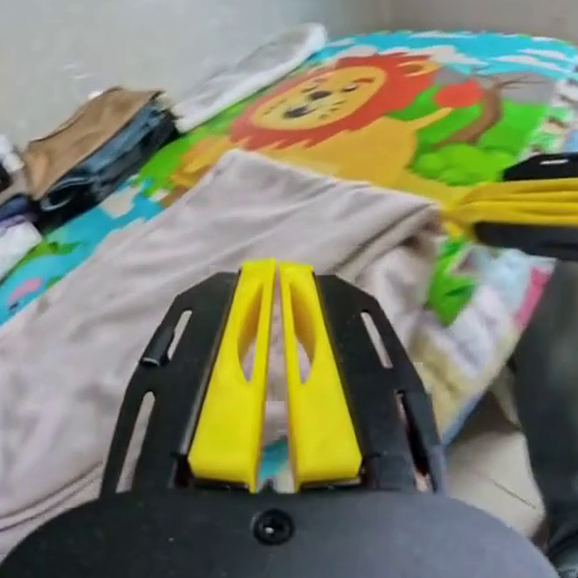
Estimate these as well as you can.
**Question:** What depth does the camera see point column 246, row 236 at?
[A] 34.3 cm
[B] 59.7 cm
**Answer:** [A]

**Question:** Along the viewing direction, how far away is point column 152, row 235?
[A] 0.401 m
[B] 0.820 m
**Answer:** [A]

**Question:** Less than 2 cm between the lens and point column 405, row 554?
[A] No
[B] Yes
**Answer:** [A]

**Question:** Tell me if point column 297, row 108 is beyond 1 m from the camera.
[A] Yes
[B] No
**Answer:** [B]

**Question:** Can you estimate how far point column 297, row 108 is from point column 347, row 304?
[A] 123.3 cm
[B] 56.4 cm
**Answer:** [B]

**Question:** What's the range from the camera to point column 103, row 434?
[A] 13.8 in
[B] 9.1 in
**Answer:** [B]

